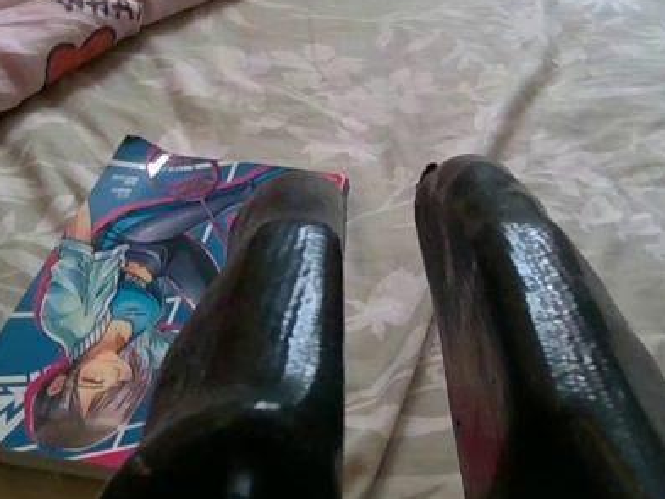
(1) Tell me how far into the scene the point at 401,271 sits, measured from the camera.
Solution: 38.3cm.
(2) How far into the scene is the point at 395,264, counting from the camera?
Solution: 38.7cm.
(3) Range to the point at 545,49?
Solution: 55.9cm.
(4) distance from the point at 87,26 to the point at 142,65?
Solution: 4.9cm.
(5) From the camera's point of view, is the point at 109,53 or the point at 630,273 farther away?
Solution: The point at 109,53.
